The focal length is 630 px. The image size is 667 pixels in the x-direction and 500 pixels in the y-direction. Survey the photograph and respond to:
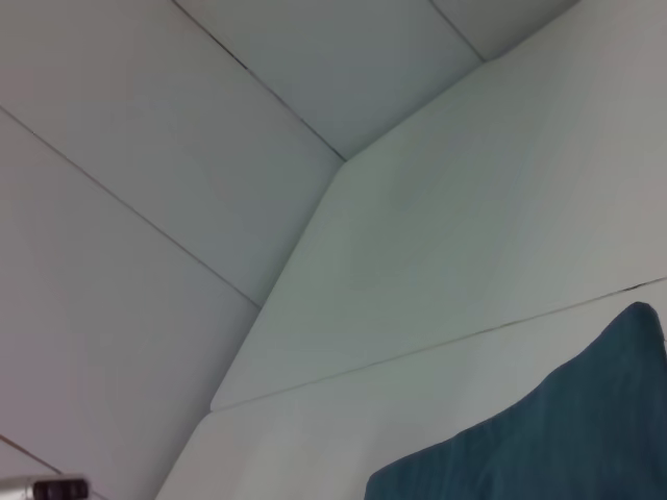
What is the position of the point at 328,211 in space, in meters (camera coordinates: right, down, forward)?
(-0.020, -0.075, 1.162)

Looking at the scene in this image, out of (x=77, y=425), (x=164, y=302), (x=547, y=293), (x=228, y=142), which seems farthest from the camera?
(x=228, y=142)

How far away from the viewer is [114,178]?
1.029 metres

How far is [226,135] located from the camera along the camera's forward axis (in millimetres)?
1173

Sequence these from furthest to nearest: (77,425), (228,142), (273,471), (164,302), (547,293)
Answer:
(228,142) > (164,302) > (77,425) > (273,471) > (547,293)

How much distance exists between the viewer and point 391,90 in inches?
44.67

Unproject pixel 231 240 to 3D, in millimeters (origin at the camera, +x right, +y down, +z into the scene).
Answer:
(-192, -22, 1126)

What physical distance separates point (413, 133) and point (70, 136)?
1.816ft

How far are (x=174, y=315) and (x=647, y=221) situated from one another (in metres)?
0.752

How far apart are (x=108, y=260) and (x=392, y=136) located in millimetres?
539

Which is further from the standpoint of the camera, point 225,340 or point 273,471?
point 225,340

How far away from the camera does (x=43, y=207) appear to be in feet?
3.126

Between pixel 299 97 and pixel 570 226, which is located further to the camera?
pixel 299 97

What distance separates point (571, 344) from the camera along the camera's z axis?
460 mm

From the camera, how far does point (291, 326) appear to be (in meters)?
0.932

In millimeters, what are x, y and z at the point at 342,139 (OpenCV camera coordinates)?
(6, -229, 1271)

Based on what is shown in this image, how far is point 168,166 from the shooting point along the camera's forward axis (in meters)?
1.091

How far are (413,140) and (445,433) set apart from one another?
64.5cm

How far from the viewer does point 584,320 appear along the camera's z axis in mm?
466

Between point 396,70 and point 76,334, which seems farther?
point 396,70

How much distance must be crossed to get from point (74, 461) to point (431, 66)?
0.821 m

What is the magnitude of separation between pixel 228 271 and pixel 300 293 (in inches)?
6.90

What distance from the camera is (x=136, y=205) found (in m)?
1.038
